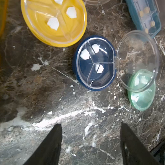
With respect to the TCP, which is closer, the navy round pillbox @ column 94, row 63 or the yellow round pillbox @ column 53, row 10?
The navy round pillbox.
